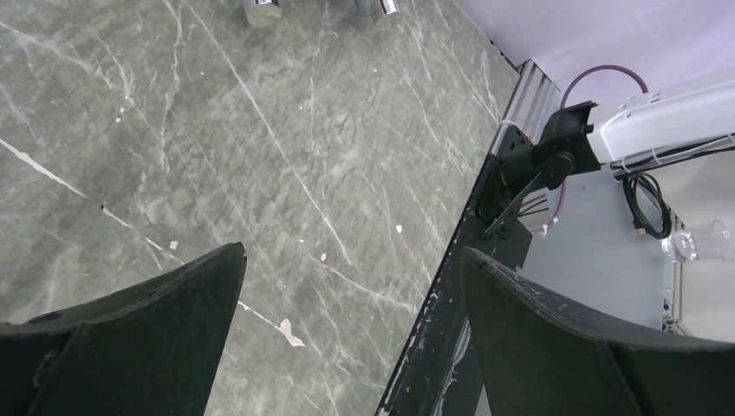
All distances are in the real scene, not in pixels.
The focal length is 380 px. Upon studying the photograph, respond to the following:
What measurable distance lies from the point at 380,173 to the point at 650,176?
724 mm

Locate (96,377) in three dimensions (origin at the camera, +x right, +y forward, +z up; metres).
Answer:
(-0.050, 0.069, -0.031)

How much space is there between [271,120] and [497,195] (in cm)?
33.5

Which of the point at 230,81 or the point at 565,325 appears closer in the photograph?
the point at 565,325

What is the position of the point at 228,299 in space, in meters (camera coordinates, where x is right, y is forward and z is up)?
(-0.049, 0.133, -0.032)

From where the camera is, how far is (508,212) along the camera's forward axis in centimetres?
52.9

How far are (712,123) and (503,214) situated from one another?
0.775 feet

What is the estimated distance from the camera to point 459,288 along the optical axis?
1.567 feet

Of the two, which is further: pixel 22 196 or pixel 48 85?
pixel 48 85

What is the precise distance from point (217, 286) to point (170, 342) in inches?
1.18

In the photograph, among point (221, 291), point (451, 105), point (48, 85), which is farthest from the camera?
point (451, 105)

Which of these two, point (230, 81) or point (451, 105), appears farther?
point (451, 105)

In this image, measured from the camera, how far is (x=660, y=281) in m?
0.747

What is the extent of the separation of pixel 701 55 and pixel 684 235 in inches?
14.94

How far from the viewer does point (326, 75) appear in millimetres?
459

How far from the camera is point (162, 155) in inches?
13.41

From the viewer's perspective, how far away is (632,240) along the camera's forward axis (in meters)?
0.731

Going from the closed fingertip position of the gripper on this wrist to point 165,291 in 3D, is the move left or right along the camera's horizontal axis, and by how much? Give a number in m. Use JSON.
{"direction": "left", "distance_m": 0.045}

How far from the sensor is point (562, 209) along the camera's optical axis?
25.06 inches

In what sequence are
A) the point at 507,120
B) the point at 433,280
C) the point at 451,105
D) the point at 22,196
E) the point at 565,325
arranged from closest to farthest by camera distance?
the point at 565,325 → the point at 22,196 → the point at 433,280 → the point at 451,105 → the point at 507,120

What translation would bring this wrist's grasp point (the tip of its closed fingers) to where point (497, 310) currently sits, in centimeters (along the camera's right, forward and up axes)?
(4.4, -4.1, -1.2)

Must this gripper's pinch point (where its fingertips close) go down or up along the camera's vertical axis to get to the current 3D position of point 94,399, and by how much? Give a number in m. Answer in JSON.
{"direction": "down", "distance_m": 0.018}

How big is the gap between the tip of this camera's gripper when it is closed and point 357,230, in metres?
0.276

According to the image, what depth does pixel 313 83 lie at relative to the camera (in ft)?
1.464

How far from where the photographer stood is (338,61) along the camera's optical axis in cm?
47.5

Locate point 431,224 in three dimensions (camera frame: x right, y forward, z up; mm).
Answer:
(83, 483, -19)

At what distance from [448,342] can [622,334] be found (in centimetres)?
40.6
